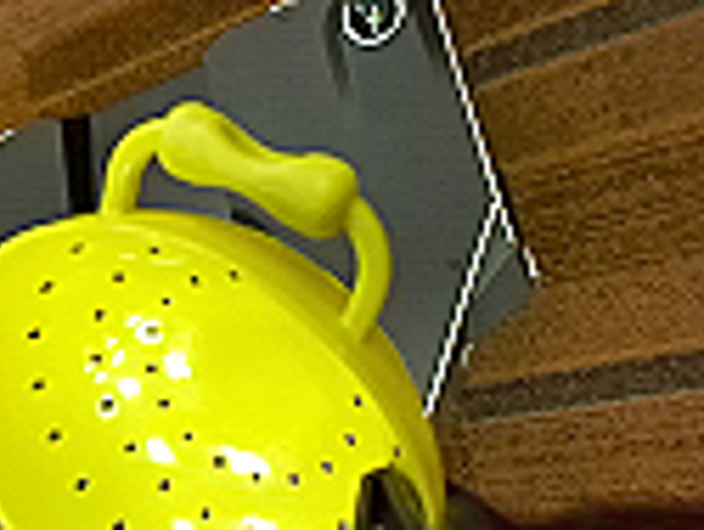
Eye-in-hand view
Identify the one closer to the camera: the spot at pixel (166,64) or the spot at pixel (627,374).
The spot at pixel (627,374).
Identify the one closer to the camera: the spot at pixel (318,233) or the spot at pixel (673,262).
The spot at pixel (318,233).
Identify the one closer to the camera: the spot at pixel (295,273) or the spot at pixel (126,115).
The spot at pixel (295,273).
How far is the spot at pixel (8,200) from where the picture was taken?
0.566 metres.
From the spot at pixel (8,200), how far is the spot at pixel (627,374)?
0.777 metres or so.
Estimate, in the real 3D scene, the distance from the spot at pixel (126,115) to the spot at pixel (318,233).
0.542 metres
